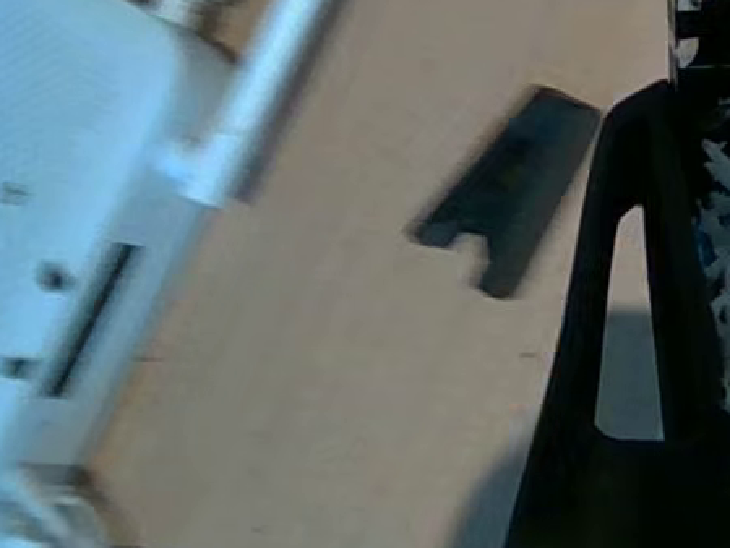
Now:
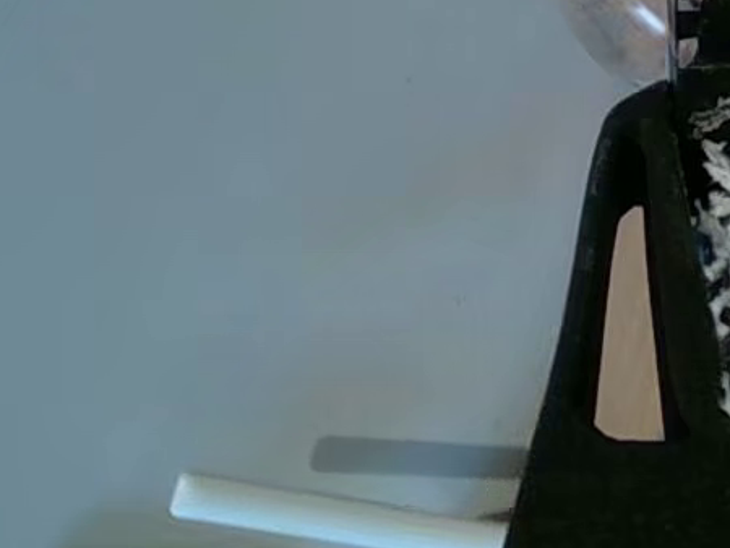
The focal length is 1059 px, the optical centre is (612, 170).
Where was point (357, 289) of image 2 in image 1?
out of view
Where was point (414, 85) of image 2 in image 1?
out of view
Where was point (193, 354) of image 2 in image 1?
out of view
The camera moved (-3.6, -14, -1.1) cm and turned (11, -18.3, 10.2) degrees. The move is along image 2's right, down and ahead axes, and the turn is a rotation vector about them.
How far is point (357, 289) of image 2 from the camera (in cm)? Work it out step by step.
In image 1: out of view, so can't triangulate
Estimated depth ~ 40.5 cm
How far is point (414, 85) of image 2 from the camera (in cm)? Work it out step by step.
In image 1: out of view, so can't triangulate
Estimated depth ~ 40.6 cm
